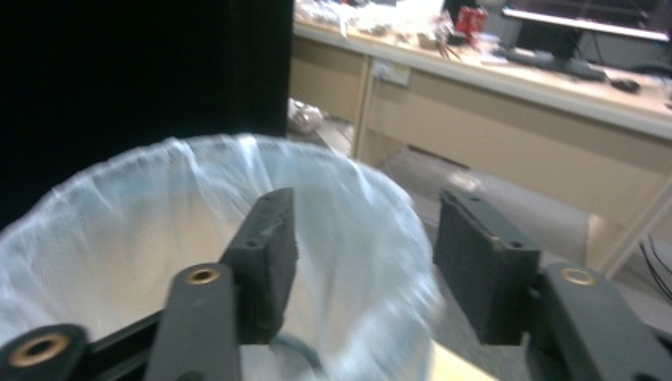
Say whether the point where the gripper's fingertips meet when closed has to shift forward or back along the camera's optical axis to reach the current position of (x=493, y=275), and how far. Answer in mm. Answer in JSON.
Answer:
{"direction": "back", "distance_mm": 38}

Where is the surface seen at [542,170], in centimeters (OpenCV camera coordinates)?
(79.7, -8.1, 130.8)

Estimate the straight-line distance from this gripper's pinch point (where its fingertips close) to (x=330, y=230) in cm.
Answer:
18.0

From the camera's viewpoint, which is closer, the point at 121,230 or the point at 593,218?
the point at 121,230

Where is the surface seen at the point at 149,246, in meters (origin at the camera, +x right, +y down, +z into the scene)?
(-0.149, 0.045, 0.277)

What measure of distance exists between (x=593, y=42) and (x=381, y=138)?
1010 millimetres

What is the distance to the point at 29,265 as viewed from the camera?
0.640 ft

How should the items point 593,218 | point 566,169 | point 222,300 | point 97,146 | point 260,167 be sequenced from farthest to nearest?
point 593,218, point 566,169, point 97,146, point 260,167, point 222,300

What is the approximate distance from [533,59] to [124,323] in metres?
1.641

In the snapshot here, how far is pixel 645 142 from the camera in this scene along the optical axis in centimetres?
109.1

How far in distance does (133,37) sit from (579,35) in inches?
64.53

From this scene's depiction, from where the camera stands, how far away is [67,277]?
22.0 centimetres

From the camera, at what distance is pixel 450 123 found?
1.433 metres

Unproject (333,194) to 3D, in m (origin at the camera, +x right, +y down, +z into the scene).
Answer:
(-0.001, 0.002, 0.282)

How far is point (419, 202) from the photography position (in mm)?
1745

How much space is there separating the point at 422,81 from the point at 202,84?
0.880m

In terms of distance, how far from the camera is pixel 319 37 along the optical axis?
1563 millimetres

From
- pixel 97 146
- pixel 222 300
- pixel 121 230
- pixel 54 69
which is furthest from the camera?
pixel 97 146

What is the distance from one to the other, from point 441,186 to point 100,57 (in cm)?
160.2

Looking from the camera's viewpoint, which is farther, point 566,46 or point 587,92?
point 566,46

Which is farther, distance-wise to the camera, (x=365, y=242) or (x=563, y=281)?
(x=365, y=242)

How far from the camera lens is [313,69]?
168.8 centimetres

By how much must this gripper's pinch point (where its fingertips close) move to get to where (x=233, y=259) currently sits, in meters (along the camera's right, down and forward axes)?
(-0.030, 0.006, -0.041)

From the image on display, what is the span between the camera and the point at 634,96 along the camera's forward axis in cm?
115.9

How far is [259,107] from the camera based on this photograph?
1.140m

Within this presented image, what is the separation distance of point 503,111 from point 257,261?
1.422 m

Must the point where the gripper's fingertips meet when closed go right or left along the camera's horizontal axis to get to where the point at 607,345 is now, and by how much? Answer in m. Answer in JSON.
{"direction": "right", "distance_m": 0.032}
